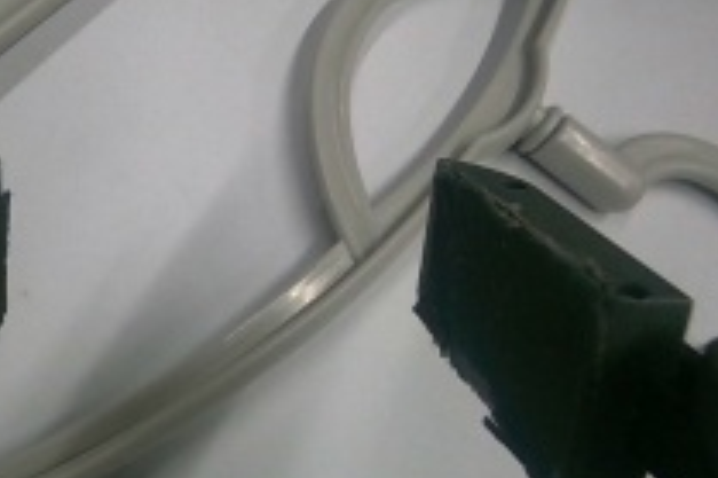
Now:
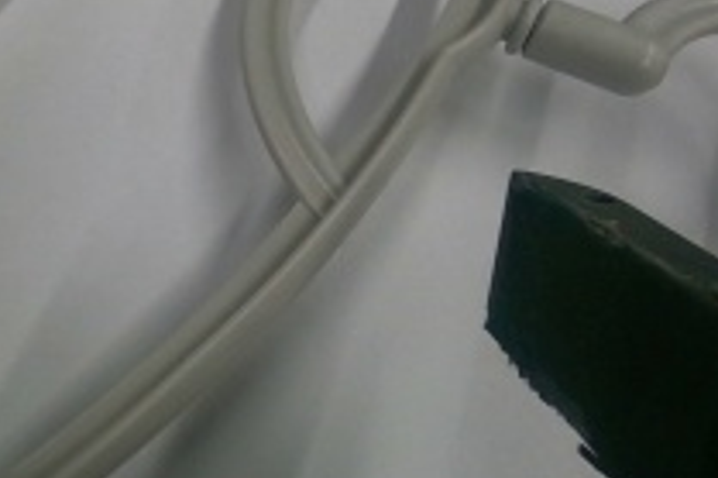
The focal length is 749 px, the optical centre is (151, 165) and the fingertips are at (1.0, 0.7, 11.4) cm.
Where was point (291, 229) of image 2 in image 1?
[334, 263]
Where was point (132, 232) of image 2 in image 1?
[187, 237]
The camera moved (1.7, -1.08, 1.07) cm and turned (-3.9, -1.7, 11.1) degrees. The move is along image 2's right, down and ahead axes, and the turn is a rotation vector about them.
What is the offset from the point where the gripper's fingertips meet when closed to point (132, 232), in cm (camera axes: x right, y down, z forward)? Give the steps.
Match in image 1: (187, 237)
Lens distortion: small
With the camera's turn undone = (187, 237) rotated by (3.9, 1.7, -11.1) degrees = (217, 176)
Shift in x = 217 - 132 = 85 px
Pixels from centre = 217 - 151 = 66 px
Depth = (focal length * move right - pixels from centre * move ahead) / shift = (749 * 1.7 - 66 * 1.07) / 85 = (1273.3 - 70.62) / 85 = 1202.68 / 85 = 14.1 cm
Right of the camera = (x - centre x) * depth / focal length = (132 - 151) * 14.1 / 749 = -0.4 cm
Down from the camera = (y - centre y) * depth / focal length = (232 - 165) * 14.1 / 749 = 1.3 cm
From the fingertips = (right, down, depth) - fingertips = (-0.4, 1.3, 14.1) - (1.0, 0.7, 11.4) = (-1.4, 0.6, 2.7) cm
Between the fingers? no
